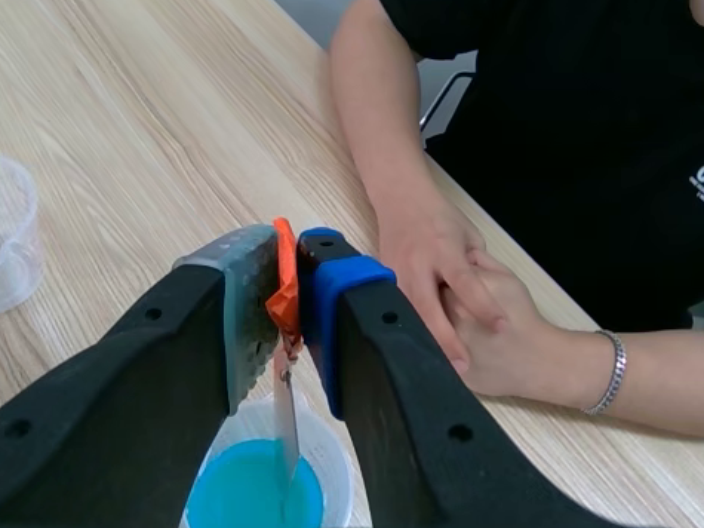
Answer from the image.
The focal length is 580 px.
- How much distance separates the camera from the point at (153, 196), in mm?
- 500 millimeters
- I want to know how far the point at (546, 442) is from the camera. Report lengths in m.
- 0.454 meters
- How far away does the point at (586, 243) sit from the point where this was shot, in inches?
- 23.0 inches
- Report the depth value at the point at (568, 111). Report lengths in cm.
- 52.9 centimeters
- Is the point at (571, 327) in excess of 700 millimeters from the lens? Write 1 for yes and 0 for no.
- 0
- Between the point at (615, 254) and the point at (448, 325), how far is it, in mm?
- 243 millimeters
